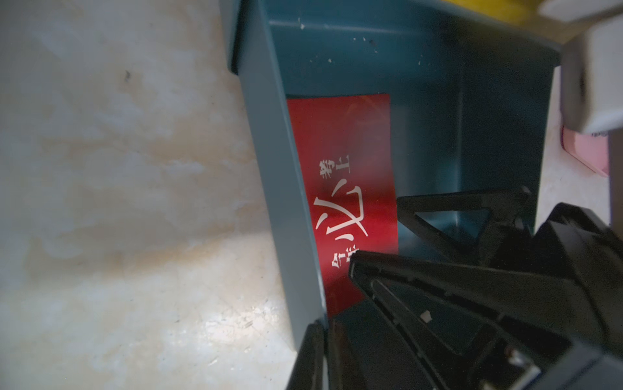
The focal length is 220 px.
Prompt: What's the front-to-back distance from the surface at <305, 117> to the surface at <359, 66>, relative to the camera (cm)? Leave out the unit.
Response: 2.1

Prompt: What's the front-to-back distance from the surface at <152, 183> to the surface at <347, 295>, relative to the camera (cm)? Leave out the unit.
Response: 3.8

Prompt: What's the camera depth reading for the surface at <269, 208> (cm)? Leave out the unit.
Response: 12.3

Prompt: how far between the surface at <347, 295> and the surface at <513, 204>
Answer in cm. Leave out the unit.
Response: 11.1

